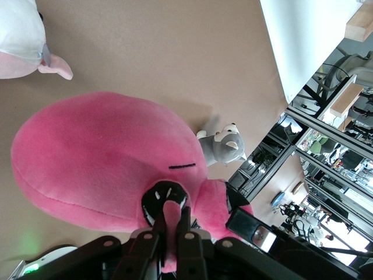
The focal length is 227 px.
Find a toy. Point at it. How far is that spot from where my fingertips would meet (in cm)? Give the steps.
Where the fingertips would meet: at (173, 228), depth ≈ 16.4 cm
Toy: at (99, 164), depth ≈ 17.9 cm
Forward = object depth − fingertip depth = 17.9 − 16.4 = 1.5 cm
Right of the fingertips ≈ -6.0 cm
Down from the fingertips ≈ -4.5 cm
Distance = √(forward² + right² + down²) = √(1.5² + (-6.0)² + (-4.5)²) = 7.6 cm
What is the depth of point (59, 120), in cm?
18.3
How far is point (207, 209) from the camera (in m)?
0.22
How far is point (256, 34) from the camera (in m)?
0.70
